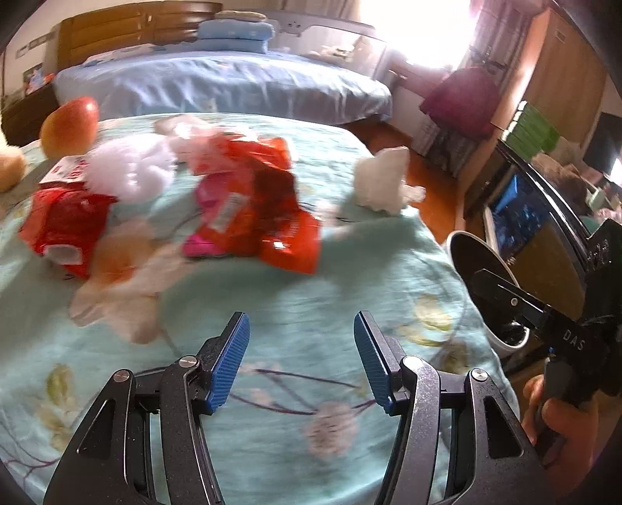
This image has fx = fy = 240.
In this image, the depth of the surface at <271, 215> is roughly 156 mm.
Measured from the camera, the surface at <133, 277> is 129 mm away.
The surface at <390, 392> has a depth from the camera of 66 mm.
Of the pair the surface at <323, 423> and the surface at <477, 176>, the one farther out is the surface at <477, 176>.
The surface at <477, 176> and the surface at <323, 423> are 1745 mm apart.
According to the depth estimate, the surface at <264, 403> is 105 mm from the camera.
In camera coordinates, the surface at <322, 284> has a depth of 163 mm.
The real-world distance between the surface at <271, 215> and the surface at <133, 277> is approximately 102 mm.
